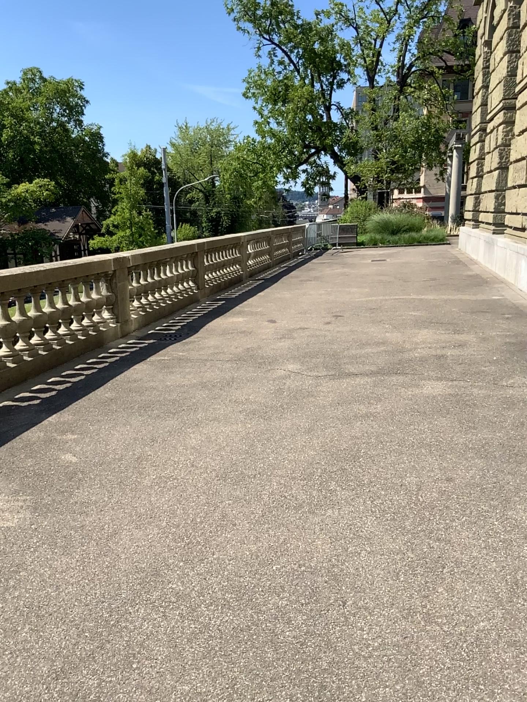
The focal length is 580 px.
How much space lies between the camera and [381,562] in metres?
2.49

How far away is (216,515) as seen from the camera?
2941 millimetres

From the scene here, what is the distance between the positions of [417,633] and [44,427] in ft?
10.7

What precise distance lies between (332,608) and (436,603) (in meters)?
0.40

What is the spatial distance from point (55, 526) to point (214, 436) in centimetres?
131

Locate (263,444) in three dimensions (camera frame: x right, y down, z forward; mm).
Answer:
(7, 663, 3832)

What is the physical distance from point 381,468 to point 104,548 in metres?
1.60

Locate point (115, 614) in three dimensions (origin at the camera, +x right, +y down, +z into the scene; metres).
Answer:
(-0.57, 1.04, 2.25)

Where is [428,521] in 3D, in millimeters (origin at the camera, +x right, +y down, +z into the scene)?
(793, 851, 2793)

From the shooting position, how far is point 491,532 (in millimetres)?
2676

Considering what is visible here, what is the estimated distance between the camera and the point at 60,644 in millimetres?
2104

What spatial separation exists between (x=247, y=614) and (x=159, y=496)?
111 centimetres

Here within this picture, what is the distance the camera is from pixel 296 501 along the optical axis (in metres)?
3.05

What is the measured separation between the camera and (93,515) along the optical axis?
3.01m

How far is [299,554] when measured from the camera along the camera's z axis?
8.45ft

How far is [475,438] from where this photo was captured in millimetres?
3746

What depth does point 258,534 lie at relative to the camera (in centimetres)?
275
